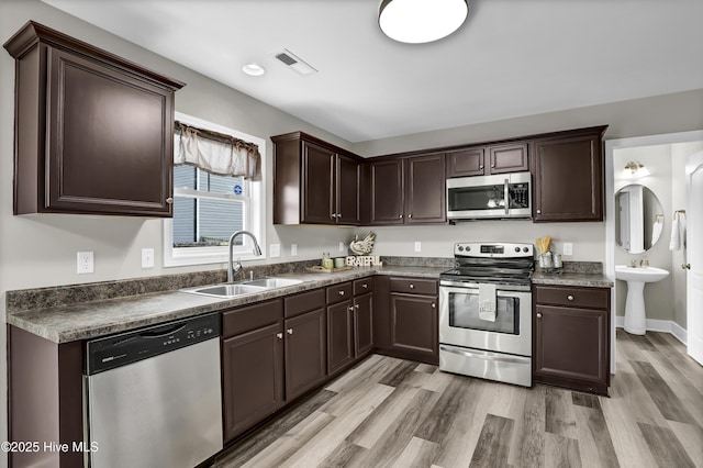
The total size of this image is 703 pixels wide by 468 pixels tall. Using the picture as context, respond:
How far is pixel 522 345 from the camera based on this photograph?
3.03 metres

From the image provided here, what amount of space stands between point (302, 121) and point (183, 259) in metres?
2.02

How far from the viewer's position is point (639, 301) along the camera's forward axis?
14.4ft

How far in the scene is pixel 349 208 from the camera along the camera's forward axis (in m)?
4.02

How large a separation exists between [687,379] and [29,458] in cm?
468

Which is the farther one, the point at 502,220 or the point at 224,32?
the point at 502,220

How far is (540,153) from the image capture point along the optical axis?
3322mm

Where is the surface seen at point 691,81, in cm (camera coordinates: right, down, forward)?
(282, -126, 289)

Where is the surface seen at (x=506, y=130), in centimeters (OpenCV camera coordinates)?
(169, -113, 379)

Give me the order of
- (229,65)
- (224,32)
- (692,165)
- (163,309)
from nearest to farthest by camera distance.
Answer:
(163,309) < (224,32) < (229,65) < (692,165)

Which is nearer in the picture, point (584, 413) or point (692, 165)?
point (584, 413)

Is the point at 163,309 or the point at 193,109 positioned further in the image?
the point at 193,109

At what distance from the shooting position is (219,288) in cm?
263

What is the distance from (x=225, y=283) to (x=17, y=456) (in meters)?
1.38

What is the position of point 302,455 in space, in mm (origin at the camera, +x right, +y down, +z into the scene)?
(-292, 1323, 2086)

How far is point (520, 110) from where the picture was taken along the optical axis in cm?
354

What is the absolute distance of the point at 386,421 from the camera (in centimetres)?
246

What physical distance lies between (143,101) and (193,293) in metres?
1.18

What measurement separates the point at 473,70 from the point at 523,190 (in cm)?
131

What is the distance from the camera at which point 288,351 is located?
256 centimetres

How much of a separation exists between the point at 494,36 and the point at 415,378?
2782 mm

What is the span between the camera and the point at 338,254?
172 inches

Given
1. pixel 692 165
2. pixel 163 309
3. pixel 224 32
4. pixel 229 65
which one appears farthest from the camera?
pixel 692 165
